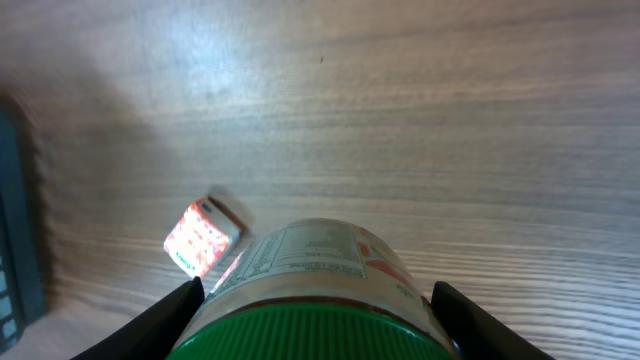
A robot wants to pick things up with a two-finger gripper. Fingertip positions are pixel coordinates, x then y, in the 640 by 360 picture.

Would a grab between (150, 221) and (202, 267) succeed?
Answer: No

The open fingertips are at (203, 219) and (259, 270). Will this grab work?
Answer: No

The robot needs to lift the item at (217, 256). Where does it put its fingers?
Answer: [[180, 212], [233, 263]]

